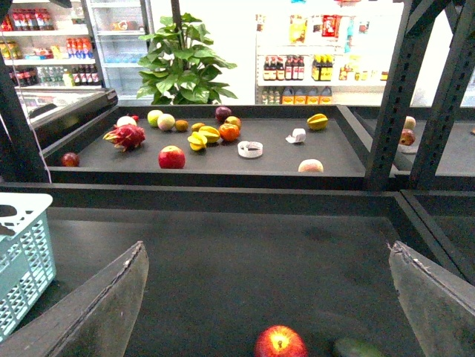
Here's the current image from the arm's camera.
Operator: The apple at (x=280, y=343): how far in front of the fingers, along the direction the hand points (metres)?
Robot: 0.185m.
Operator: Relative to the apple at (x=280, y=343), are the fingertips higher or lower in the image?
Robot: Higher.
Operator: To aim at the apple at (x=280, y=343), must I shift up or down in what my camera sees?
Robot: Down.
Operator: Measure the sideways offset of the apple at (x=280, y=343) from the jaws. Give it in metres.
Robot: 0.055m to the right.
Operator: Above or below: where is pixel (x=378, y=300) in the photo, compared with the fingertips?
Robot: Below.
